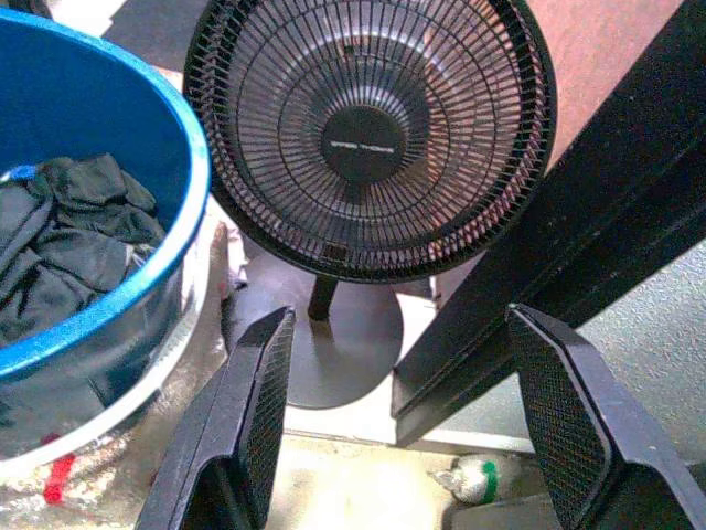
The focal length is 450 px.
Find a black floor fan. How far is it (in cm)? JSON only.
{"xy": [381, 129], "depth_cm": 40.8}
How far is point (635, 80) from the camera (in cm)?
31.9
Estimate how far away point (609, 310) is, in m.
0.339
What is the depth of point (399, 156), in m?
0.421
